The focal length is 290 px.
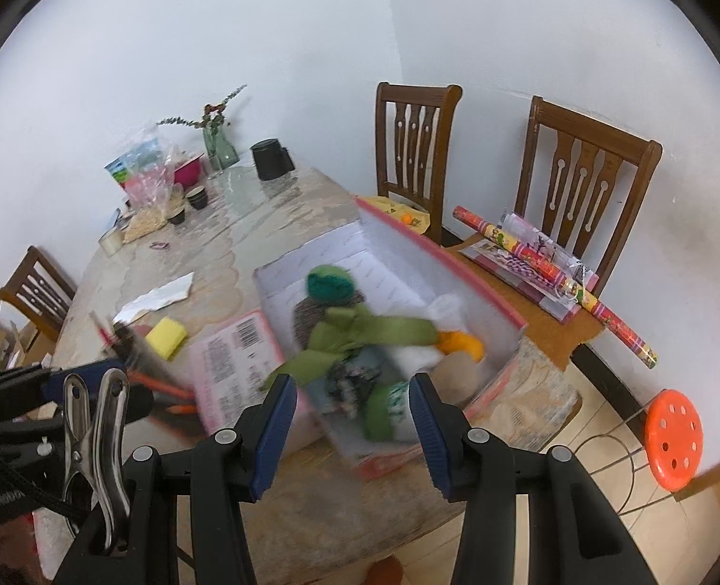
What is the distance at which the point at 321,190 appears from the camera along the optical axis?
0.63 metres

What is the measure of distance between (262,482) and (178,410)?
8.02 inches

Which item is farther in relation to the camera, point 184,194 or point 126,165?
point 184,194

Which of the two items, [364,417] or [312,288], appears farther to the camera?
[312,288]

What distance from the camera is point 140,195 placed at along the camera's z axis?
66.9cm

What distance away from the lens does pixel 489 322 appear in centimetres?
23.1

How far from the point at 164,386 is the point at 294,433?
0.12 m

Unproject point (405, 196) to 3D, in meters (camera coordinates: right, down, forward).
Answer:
(0.185, -0.389, 1.136)

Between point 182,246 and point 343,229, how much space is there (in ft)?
1.36

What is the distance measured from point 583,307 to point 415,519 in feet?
2.34

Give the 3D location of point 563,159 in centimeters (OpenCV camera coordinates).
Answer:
(56.7, -37.8, 60.7)

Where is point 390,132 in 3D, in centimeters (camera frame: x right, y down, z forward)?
(12.9, -66.6, 108.5)

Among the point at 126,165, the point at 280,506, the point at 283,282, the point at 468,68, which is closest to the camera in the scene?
the point at 280,506

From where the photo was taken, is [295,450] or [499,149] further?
[499,149]

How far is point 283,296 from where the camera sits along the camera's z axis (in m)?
0.38

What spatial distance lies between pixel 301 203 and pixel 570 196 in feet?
2.35

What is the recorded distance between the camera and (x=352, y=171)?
1420 mm

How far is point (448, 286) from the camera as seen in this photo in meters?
0.27

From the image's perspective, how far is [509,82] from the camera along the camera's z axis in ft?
2.35

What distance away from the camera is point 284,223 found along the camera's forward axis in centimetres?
54.3

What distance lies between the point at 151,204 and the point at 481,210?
4.120 feet

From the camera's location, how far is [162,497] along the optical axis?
50mm

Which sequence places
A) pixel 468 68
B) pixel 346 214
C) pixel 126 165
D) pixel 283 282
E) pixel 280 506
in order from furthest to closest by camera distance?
pixel 468 68
pixel 126 165
pixel 346 214
pixel 283 282
pixel 280 506
